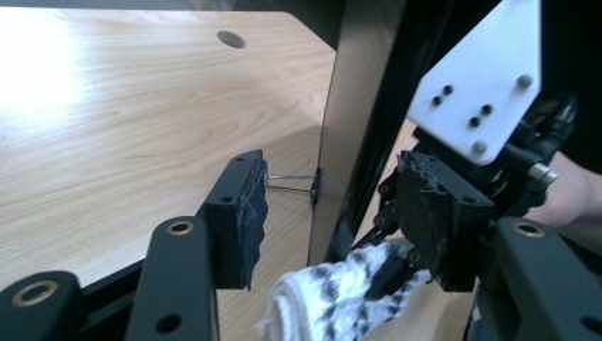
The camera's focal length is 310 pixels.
How far away does point [137, 148] sit from the point where this was shot?
297 mm.
Now determine: point [439, 215] or point [368, 314], which is farther from the camera?
Point [368, 314].
Which is at less depth: point [22, 131] or point [98, 95]?
Point [22, 131].
Give me the direct distance from point [85, 95] to point [22, 131].
70 mm.
What's the camera depth reading for point [22, 171]?
237 mm.
Depth of point [85, 95] from the viewer?
310 mm.
